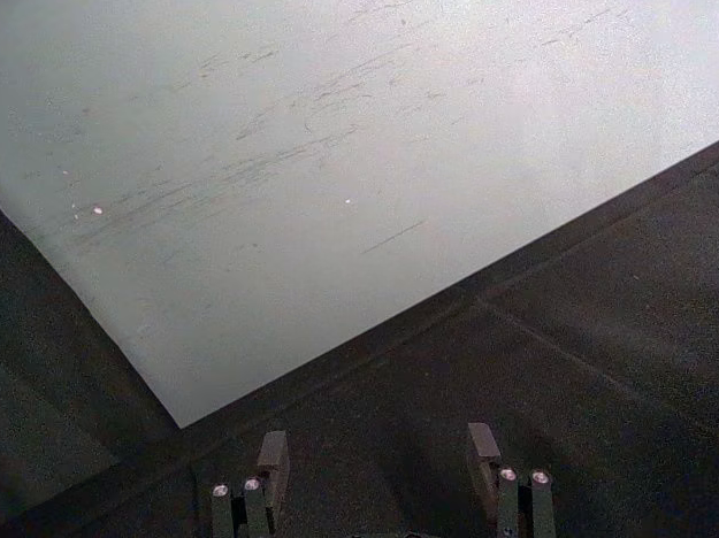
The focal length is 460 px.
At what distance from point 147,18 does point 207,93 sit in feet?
0.352

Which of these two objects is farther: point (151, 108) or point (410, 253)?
point (410, 253)

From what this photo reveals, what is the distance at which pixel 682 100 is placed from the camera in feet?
2.884

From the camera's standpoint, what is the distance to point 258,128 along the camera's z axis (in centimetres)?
63.7

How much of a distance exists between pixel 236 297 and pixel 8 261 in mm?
288

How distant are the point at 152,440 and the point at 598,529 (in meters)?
0.613

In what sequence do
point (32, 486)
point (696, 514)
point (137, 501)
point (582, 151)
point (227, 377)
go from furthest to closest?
1. point (582, 151)
2. point (227, 377)
3. point (32, 486)
4. point (137, 501)
5. point (696, 514)

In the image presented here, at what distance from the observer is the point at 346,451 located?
326 millimetres

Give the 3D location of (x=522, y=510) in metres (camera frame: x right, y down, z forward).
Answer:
(0.053, 0.079, 0.147)

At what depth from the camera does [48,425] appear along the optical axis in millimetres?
562

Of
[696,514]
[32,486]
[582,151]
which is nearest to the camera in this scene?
[696,514]

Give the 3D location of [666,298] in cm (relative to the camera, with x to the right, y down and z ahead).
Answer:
(24.5, 2.3, 35.9)

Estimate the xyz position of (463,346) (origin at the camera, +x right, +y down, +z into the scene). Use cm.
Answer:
(8.6, 6.4, 37.6)

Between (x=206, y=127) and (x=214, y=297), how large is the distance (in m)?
0.249

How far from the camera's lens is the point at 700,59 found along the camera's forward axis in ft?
2.823

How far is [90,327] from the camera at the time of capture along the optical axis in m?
0.603

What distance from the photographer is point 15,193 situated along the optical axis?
56.7 centimetres

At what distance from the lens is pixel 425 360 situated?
1.240 feet

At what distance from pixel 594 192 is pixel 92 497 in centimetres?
91.2

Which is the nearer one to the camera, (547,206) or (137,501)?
(137,501)

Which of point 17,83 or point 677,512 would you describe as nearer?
point 677,512

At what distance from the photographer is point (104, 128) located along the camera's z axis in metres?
0.575

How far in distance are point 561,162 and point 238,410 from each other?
71.7cm
